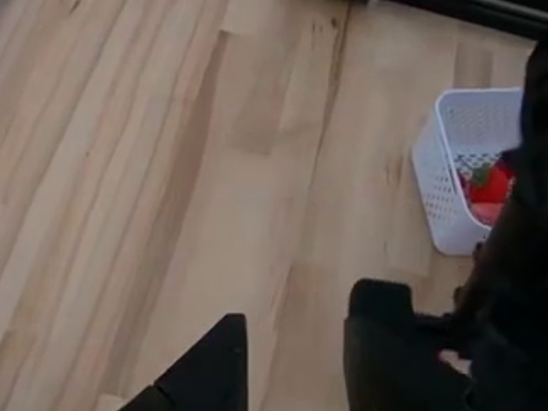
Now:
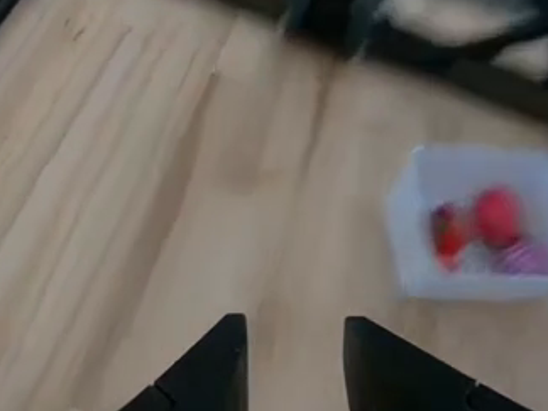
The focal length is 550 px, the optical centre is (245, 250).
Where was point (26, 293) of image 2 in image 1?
[49, 279]
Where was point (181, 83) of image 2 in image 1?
[189, 45]
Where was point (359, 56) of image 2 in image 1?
out of view
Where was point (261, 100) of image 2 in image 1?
[274, 56]
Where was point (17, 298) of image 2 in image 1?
[41, 284]
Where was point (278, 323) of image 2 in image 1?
[308, 290]
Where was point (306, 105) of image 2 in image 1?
[323, 57]
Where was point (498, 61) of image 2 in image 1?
out of view
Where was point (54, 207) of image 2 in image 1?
[69, 187]
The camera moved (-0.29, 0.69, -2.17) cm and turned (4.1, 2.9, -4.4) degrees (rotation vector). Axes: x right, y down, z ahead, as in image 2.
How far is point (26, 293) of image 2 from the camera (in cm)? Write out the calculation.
Same point in image 1: (49, 279)
Lens distortion: small
With the camera's turn undone = (49, 279) rotated by (-4.1, -2.9, 4.4) degrees = (13, 303)
Parallax in x = 13 - 26 = -13 px
Pixels from centre = 13 - 245 = -232 px
Depth = (focal length * move right - pixels from centre * move ahead) / parallax = (550 * (-0.29) - (-232) * (-2.17)) / (-13) = (-159.5 - 503.44) / (-13) = -662.94 / (-13) = 51.0 cm
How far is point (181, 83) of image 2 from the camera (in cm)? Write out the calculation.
Same point in image 1: (189, 45)
Lens distortion: small
With the camera's turn undone = (189, 45) rotated by (-4.1, -2.9, 4.4) degrees = (177, 83)
Parallax in x = 177 - 181 = -4 px, too small to triangulate
Depth ≈ 65.3 cm
